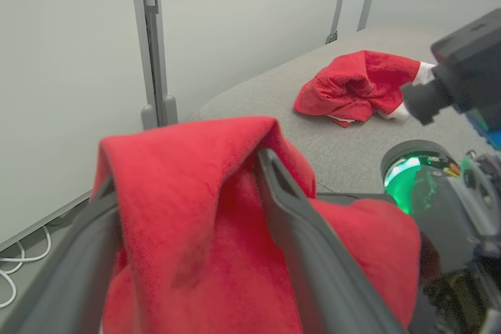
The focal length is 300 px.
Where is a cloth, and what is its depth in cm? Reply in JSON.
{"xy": [353, 87], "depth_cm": 45.6}
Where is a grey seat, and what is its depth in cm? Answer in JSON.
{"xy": [343, 151], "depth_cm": 43.1}
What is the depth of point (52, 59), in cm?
57.9
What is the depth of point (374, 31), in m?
0.948
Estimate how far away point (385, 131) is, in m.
0.453
